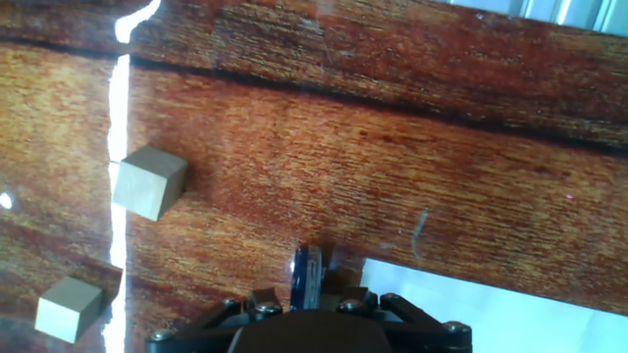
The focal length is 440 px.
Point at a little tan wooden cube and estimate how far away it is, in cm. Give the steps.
Pixel: (151, 175)
Opposite edges: (137, 213), (161, 151)
Apparent size = √((161 − 137)² + (213 − 151)²) = 66 px
Real size ≈ 4.1 cm
Distance = focal length × real size ÷ apparent size = 440 × 4.1 ÷ 66 = 27.3 cm
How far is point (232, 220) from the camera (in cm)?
29.7
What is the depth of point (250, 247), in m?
0.302
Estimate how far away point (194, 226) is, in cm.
30.3
